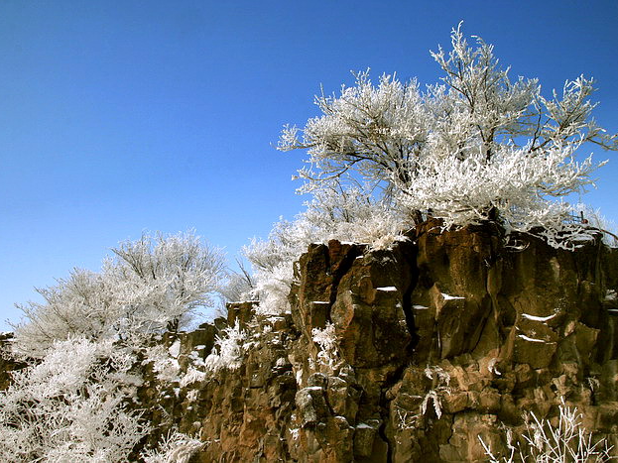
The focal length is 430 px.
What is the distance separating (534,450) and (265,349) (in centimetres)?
671

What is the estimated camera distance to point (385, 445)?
8810 mm

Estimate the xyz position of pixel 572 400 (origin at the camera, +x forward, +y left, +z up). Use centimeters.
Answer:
(864, -525, -336)

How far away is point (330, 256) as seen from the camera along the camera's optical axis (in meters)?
10.7

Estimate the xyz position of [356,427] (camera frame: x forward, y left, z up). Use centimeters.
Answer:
(885, -97, -402)

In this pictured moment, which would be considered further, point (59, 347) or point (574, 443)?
point (59, 347)

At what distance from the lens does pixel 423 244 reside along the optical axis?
1042cm

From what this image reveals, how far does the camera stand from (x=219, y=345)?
1473 cm

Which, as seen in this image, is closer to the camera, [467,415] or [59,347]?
[467,415]

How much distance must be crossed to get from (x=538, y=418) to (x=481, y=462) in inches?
56.7

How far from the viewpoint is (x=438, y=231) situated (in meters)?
10.3

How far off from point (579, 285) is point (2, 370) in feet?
71.8

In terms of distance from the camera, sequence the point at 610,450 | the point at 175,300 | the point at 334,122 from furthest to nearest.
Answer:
the point at 175,300, the point at 334,122, the point at 610,450

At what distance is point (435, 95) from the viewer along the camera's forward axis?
1576 centimetres

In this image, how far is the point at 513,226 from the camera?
399 inches

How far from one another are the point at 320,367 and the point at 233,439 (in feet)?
13.3

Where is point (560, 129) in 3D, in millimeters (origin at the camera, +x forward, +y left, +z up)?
(12003, -6967, 2826)

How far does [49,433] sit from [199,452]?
700 centimetres

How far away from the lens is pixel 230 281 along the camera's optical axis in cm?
2741

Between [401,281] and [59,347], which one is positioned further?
[59,347]

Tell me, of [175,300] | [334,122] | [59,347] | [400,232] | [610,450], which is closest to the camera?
[610,450]

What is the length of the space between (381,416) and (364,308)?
2274mm

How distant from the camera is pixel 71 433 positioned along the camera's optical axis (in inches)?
560
